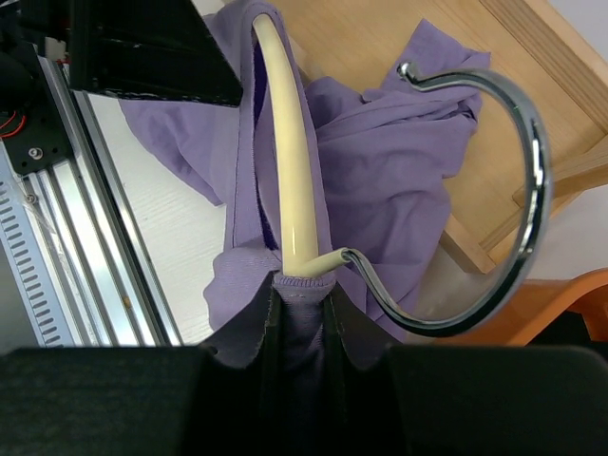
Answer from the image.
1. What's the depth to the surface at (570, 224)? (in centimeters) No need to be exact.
41 centimeters.
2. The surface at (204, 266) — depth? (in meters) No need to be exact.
The surface at (204, 266) sits about 0.43 meters away.
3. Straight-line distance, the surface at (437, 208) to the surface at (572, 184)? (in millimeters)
Looks like 121 millimeters.
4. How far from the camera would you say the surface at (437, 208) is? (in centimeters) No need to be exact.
Looks like 33 centimeters.
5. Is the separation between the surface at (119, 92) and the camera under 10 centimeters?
No
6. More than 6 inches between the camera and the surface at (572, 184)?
Yes
